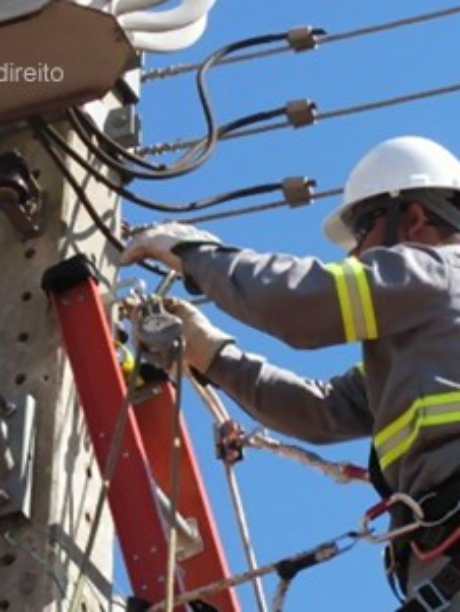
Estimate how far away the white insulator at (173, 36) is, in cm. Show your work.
Opposite edges: (131, 41), (207, 24)
Real span: about 19.8 cm
Apparent span = sqrt((207 - 131)^2 + (41 - 24)^2) = 78 px
Focal length: about 3260 px
Distance from the camera = focal length * real span / apparent span = 3260 * 19.8 / 78 = 827.5 cm
